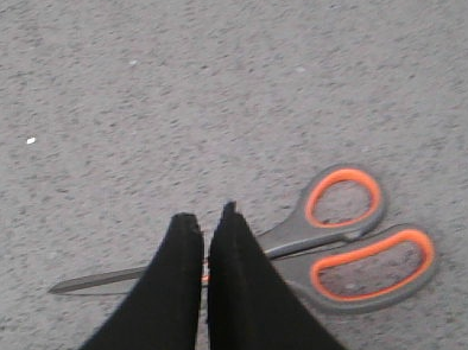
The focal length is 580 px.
<question>In order to align with the scissors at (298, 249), should the arm translate left or right?</question>
<answer>To grasp the scissors, the jaws have to slide right.</answer>
<question>Along the gripper's pointing direction, how far is the fingertip plane from the scissors?</question>
<answer>Measured along the approach axis, the fingertips are short of the scissors by 162 millimeters.</answer>
